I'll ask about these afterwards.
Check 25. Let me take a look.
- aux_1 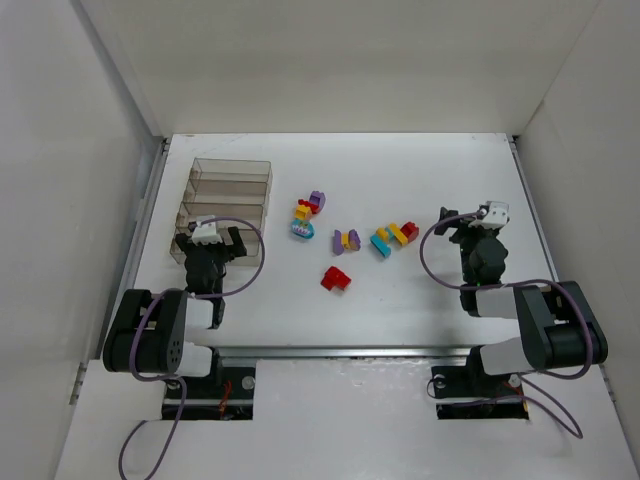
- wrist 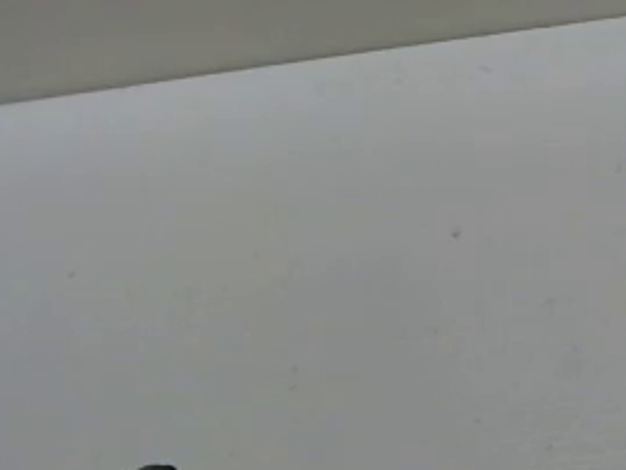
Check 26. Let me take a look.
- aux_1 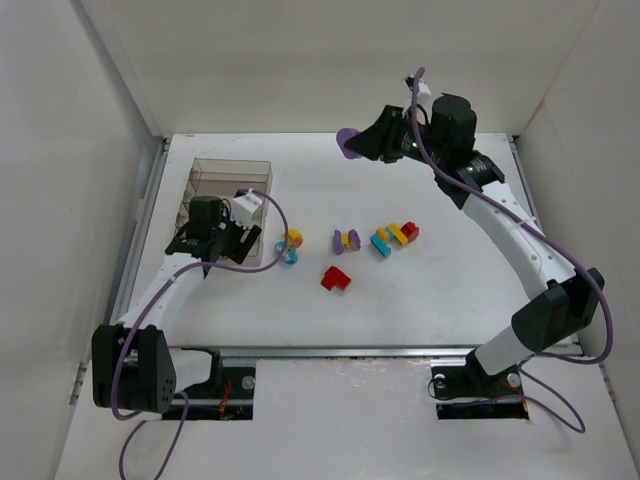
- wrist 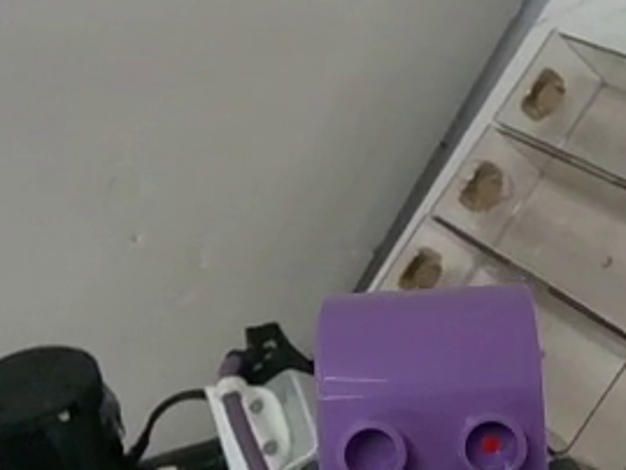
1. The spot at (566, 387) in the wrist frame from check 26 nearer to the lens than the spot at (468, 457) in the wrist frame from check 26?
no
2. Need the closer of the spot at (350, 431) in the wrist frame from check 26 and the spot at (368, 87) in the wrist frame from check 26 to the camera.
the spot at (350, 431) in the wrist frame from check 26
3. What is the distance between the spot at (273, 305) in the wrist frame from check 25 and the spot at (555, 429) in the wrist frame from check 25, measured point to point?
~5.3 in
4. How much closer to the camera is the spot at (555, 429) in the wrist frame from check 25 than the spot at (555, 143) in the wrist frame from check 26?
15.2 in
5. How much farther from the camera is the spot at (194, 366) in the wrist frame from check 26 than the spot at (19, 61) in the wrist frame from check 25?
11.4 in
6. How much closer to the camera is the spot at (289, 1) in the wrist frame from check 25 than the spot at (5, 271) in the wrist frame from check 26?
8.9 in
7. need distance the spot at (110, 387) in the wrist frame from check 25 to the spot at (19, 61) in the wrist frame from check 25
~10.2 in
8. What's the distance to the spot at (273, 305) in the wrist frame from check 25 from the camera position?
~15.4 in
